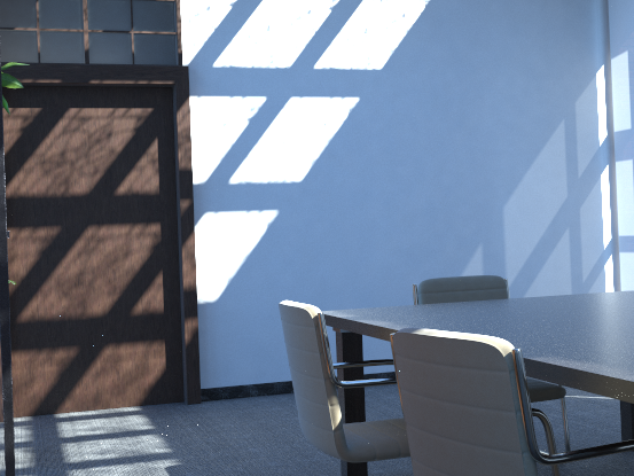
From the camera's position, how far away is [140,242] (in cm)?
743

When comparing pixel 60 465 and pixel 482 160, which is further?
pixel 482 160

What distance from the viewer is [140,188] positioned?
293 inches

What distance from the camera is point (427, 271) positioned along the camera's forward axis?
798cm

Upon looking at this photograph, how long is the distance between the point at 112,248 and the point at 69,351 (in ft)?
2.56

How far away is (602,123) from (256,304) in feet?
10.9

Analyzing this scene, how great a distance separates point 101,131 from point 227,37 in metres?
1.15

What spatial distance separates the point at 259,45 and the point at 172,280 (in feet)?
6.11

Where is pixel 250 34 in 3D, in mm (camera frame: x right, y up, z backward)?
(-494, 1517, -7605)

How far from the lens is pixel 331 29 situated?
778 centimetres

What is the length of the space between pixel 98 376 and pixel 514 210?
3.48m

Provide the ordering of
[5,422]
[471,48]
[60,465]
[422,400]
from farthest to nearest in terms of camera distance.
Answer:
1. [471,48]
2. [60,465]
3. [5,422]
4. [422,400]

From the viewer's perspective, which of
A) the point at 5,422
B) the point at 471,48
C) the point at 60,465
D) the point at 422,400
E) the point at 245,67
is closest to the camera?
the point at 422,400

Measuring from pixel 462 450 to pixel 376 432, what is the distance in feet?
4.81

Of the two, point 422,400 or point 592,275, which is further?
point 592,275

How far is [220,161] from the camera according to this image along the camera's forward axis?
7.54m

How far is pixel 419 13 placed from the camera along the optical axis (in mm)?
7975

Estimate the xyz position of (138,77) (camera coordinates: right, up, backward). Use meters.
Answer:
(-1.27, 1.14, -7.29)

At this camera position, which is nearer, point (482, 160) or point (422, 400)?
point (422, 400)

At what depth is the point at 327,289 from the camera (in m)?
7.75

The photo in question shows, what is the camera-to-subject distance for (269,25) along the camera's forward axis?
7643 mm

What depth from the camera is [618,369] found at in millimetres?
2488

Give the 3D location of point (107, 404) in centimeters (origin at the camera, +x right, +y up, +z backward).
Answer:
(-148, -118, -735)
